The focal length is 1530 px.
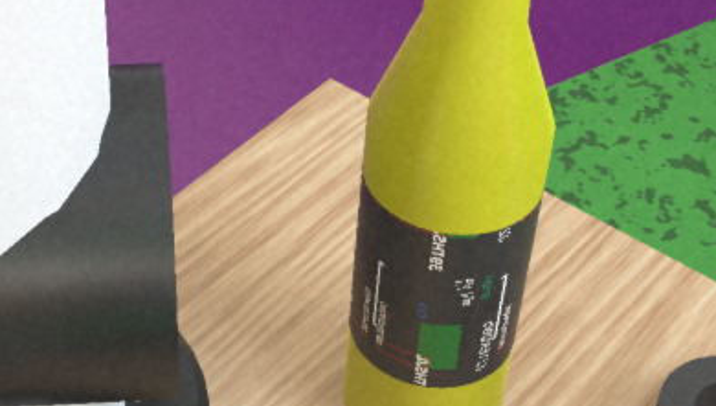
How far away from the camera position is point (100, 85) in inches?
16.65

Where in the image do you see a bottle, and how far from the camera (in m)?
(454, 171), 0.472 m

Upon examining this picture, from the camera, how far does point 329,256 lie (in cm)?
64.0

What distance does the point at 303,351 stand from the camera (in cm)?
60.0

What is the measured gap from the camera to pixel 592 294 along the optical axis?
634 millimetres

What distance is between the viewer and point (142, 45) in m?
2.05

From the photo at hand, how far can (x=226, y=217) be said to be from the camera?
2.141ft

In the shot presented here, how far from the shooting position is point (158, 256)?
42.8 cm
